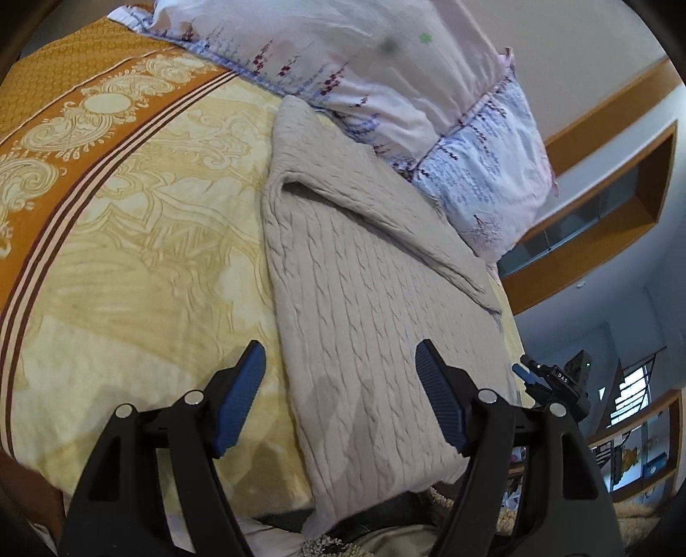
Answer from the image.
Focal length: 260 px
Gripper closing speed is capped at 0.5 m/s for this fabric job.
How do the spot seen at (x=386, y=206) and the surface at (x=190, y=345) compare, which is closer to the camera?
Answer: the surface at (x=190, y=345)
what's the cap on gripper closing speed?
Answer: Gripper closing speed is capped at 0.5 m/s.
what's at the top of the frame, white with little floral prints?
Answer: pillows
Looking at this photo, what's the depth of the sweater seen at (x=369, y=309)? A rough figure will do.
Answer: 19 centimeters
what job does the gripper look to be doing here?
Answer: folding a knit garment
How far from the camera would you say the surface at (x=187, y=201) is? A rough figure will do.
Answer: 13 centimeters
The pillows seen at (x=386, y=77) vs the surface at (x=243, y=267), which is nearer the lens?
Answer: the surface at (x=243, y=267)
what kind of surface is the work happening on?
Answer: a bed with a patterned cover
